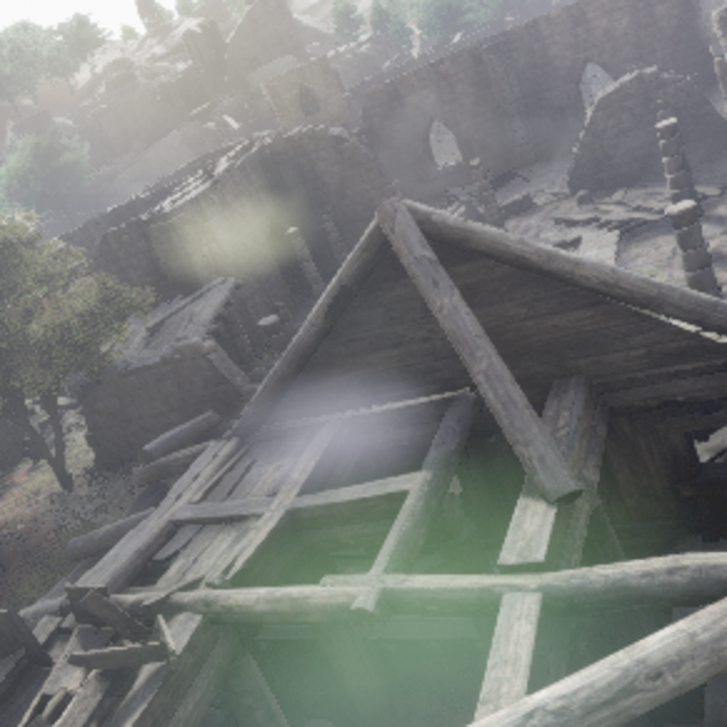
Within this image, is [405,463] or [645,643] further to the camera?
[405,463]

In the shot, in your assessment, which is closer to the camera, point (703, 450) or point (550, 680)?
point (550, 680)

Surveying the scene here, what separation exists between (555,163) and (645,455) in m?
31.4

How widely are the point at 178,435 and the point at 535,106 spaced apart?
3274 cm

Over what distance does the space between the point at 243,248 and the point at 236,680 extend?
2546 cm

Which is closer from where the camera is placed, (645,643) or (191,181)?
(645,643)

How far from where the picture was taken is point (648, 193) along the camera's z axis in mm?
30262

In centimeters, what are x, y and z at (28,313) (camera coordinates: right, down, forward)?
(-773, -116, 1757)

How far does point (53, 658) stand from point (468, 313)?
6920 millimetres

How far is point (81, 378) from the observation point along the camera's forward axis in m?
33.8

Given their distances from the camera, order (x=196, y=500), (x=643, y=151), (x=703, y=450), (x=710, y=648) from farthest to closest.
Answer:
(x=643, y=151) > (x=703, y=450) > (x=196, y=500) > (x=710, y=648)

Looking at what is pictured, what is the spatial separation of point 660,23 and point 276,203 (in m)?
20.4

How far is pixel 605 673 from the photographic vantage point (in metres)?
6.43

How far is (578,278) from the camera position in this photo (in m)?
11.1

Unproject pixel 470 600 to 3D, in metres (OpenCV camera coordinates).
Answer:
(1.03, 2.38, 8.43)

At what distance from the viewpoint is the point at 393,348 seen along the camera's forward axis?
1275 centimetres

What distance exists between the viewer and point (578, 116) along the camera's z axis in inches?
1660

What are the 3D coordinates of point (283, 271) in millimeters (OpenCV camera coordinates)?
(-4000, -4516, 38035)

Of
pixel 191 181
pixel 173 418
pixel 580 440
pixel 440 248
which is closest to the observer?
pixel 580 440

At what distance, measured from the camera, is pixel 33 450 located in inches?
1047

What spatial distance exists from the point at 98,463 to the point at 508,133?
3015 centimetres

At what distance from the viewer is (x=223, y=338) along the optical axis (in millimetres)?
30285

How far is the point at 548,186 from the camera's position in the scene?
1477 inches
